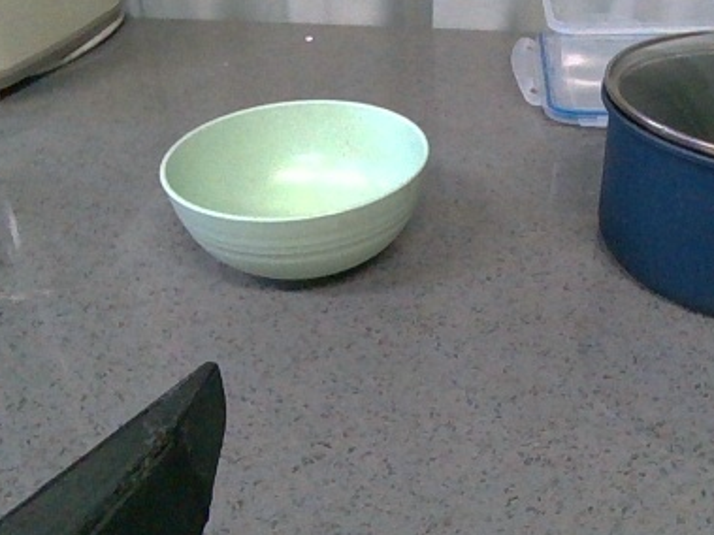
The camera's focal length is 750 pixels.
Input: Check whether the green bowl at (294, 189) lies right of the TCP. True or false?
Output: False.
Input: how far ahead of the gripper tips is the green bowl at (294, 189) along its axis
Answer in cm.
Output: 30.0 centimetres.
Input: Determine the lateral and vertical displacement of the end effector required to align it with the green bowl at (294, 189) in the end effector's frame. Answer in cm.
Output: 10.1 centimetres left, 13.0 centimetres down.
